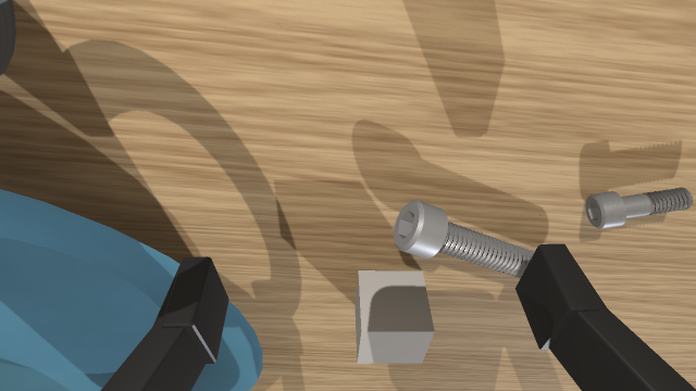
depth at the block @ (392, 317):
0.151 meters
point (53, 16) L/R of the fingertips:
left
the bolt @ (634, 205) L-R distance from jaws:
right 0.089 meters
the plate @ (90, 304) z distance from camera:
0.174 meters
fingertips to the bolt @ (455, 240) along approach axis:
0.013 meters
the bolt @ (455, 240) horizontal offset from tool tip:
right 0.029 meters
gripper tip distance to point (24, 153):
0.117 meters
